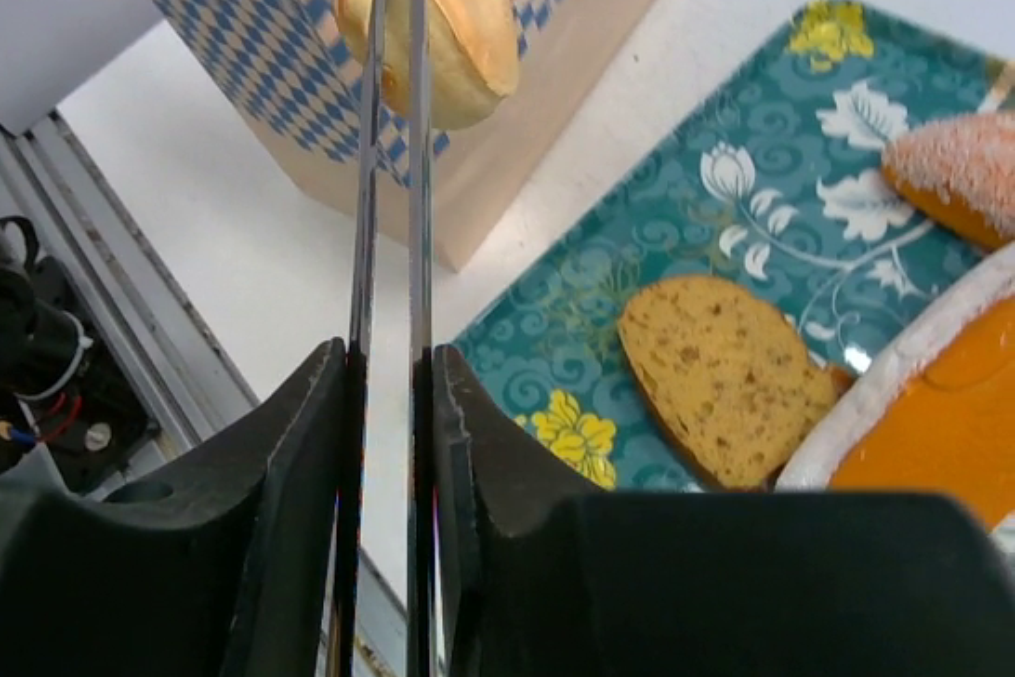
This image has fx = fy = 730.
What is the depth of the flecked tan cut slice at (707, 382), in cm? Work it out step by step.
Real size ≈ 8.5 cm
Edge pixels: (662, 431), (775, 309)
Size in the image = √((775 − 662)² + (431 − 309)²) = 166 px
Depth = focal length × real size ÷ size in the image = 730 × 8.5 ÷ 166 = 37.4 cm
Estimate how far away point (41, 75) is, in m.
0.695
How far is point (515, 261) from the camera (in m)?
0.457
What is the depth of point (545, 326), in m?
0.427
